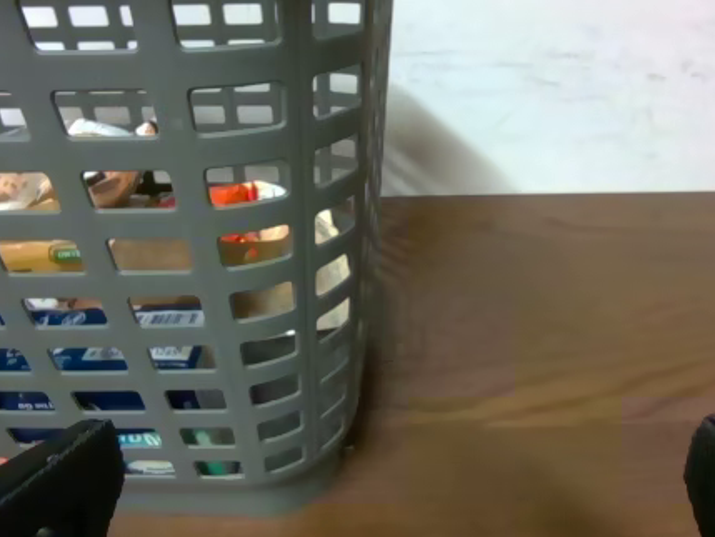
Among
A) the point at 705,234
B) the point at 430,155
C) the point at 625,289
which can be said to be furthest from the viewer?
the point at 430,155

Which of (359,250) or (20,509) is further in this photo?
(359,250)

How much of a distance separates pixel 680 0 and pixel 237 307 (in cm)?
53.5

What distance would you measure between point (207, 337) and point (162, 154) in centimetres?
7.1

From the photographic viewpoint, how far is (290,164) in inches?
6.50

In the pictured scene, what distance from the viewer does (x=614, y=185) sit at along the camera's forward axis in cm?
59.7

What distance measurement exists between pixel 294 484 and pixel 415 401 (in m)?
0.102

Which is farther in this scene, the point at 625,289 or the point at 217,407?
the point at 625,289

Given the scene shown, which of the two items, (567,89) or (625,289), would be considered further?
(567,89)

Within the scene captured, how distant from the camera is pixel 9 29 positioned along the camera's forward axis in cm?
14.1

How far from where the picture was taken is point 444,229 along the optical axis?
0.545m

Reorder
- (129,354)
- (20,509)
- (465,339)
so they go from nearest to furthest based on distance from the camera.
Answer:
(20,509), (129,354), (465,339)

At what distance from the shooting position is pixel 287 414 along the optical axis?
0.233 meters

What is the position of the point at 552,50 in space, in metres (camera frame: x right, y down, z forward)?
(0.197, -0.219, 0.527)

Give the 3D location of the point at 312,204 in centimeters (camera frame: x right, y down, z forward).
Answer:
(-1.4, -2.1, 17.9)

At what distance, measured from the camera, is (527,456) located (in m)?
0.298

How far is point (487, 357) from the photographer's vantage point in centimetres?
37.2

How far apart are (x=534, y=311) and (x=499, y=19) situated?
295 millimetres

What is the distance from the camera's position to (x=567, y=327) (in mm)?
396

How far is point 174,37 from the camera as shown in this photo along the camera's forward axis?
139mm

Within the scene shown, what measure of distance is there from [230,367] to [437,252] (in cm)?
32.6

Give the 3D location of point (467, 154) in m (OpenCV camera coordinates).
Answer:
(0.123, -0.127, 0.593)

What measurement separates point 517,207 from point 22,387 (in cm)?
48.9
